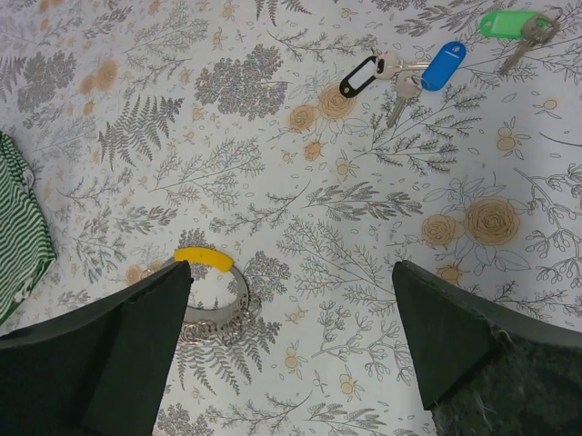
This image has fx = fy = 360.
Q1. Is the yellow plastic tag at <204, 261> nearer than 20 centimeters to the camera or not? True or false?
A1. False.

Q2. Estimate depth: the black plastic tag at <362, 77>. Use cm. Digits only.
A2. 34.6

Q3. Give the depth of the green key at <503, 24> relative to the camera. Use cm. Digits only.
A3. 29.9

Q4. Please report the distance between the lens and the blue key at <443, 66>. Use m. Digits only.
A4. 0.310

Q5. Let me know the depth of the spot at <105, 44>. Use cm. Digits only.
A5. 52.4

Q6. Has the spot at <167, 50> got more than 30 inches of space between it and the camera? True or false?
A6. False.

